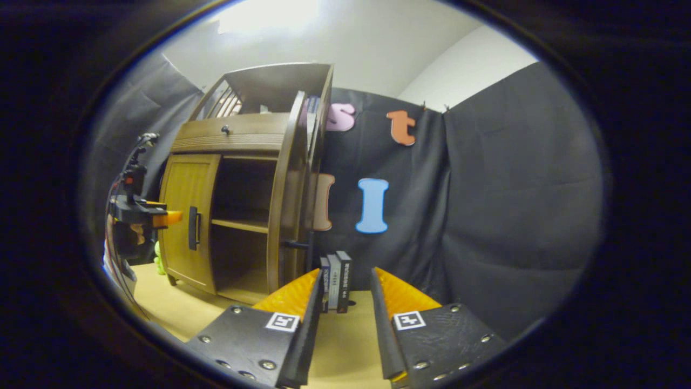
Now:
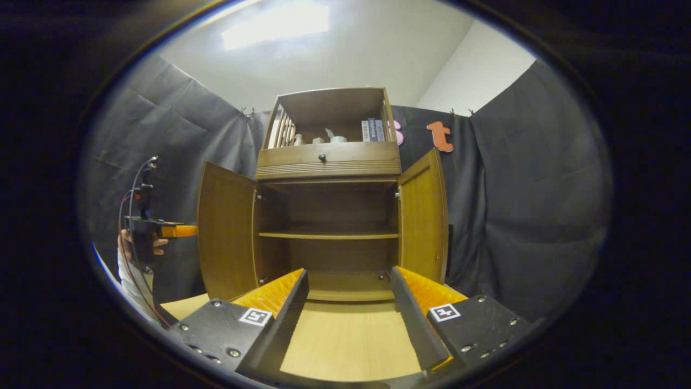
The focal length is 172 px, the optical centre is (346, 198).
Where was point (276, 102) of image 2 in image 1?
[221, 78]
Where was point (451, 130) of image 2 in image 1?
[416, 122]
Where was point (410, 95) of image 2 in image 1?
[389, 90]
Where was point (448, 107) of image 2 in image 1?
[421, 99]
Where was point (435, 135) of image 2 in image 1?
[395, 125]
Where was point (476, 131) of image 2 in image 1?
[448, 127]
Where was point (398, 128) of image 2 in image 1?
[351, 112]
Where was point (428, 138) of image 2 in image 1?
[385, 126]
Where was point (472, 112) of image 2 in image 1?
[448, 108]
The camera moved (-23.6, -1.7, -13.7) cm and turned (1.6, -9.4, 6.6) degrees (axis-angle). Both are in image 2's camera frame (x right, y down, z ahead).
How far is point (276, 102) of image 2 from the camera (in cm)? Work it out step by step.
Same point in image 1: (221, 78)
Lens distortion: too large to triangulate
Depth by eye ≈ 71.2 cm
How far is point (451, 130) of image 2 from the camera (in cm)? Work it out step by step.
Same point in image 1: (416, 122)
Lens distortion: too large to triangulate
Depth by eye ≈ 102.2 cm
